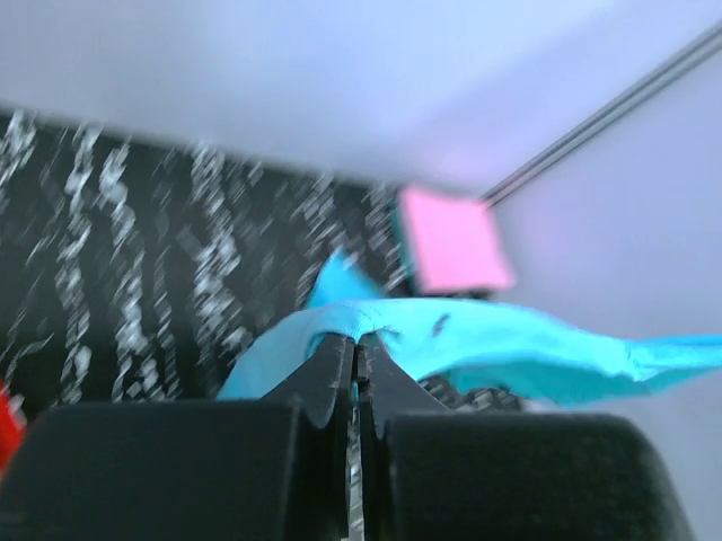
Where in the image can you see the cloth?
(509, 338)

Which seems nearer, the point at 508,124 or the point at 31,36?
the point at 31,36

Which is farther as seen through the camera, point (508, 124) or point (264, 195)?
point (508, 124)

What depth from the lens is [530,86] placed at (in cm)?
73.3

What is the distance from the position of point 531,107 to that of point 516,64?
0.416 feet

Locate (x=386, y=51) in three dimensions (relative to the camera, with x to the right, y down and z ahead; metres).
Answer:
(0.033, -0.310, 0.606)

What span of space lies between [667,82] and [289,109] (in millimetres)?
655

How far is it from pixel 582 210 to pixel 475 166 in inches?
9.13

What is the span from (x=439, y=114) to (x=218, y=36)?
378 millimetres

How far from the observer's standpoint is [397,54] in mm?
616

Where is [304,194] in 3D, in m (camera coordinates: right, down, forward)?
(-0.103, -0.141, 0.773)

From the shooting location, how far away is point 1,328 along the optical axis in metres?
0.458

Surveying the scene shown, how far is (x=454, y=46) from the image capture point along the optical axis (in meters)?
0.624

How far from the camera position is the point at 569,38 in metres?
0.654

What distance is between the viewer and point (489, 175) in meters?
0.975

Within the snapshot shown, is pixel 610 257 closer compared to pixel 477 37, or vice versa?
pixel 477 37

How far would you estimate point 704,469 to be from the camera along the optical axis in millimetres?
698

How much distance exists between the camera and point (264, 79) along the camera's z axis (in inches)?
23.96
